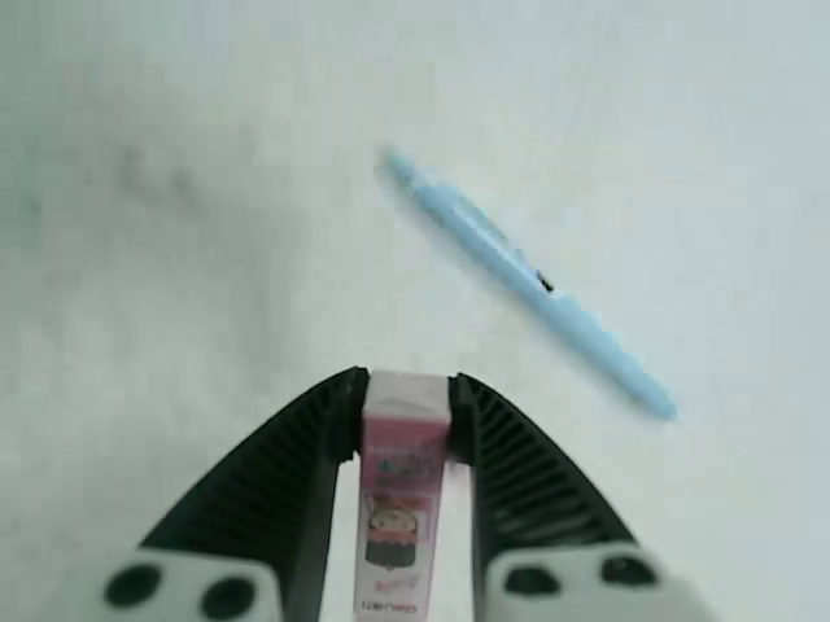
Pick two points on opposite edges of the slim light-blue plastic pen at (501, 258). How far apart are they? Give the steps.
Real span ≈ 15.4 cm
Edges: (386, 149), (671, 419)
Apparent span = √((671 - 386)² + (419 - 149)²) = 393 px
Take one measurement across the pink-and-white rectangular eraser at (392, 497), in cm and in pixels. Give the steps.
Real span ≈ 1.7 cm
Edges: (360, 496), (440, 500)
Apparent span = √((440 - 360)² + (500 - 496)²) = 80 px
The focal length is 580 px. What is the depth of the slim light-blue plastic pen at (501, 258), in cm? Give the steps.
Depth = focal length × real span / apparent span = 580 × 15.4 / 393 = 22.7 cm
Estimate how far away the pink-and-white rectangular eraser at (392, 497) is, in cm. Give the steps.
Depth = focal length × real span / apparent span = 580 × 1.7 / 80 = 12.3 cm
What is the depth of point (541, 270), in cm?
22.5
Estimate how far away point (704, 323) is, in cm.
23.9
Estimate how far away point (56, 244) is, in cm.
19.3
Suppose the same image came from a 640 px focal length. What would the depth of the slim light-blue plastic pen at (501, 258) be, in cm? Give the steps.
Depth = focal length × real span / apparent span = 640 × 15.4 / 393 = 25.1 cm
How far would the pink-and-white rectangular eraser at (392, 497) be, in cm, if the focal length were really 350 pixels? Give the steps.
Depth = focal length × real span / apparent span = 350 × 1.7 / 80 = 7.4 cm
